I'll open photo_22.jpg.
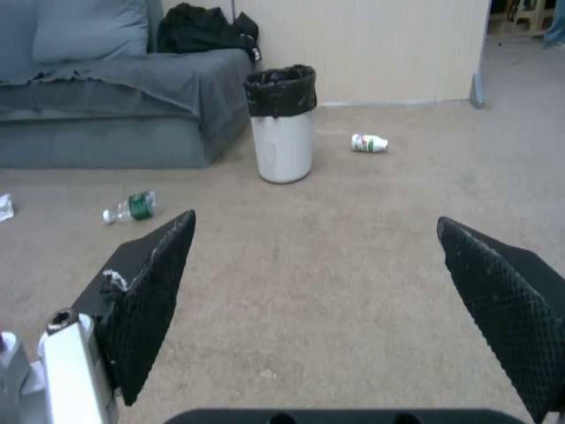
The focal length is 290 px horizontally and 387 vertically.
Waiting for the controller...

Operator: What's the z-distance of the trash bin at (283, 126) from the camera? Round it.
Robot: 93 cm
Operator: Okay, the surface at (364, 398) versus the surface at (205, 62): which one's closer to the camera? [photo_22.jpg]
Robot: the surface at (364, 398)
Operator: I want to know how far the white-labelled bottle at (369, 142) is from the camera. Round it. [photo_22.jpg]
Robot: 114 cm
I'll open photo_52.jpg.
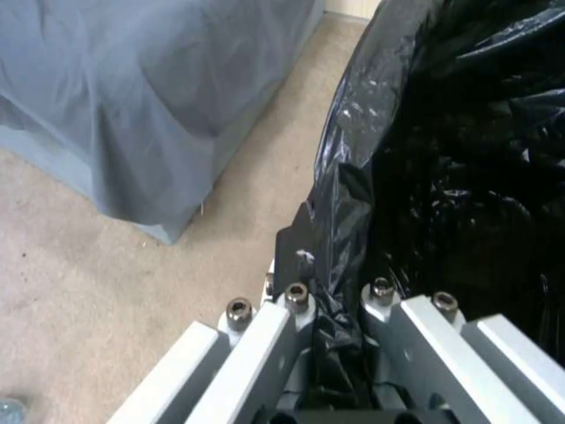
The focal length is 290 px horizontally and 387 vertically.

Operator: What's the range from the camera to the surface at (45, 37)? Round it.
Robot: 36 cm
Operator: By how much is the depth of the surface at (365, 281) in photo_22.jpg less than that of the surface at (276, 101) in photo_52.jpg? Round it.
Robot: 12 cm
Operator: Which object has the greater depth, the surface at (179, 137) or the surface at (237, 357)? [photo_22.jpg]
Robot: the surface at (179, 137)
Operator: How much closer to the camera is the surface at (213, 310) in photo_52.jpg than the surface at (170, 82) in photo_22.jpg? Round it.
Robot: 56 cm
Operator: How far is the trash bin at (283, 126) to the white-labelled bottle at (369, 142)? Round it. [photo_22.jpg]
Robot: 40 cm
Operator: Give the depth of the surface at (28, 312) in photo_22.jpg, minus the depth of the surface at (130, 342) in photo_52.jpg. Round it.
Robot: 19 cm
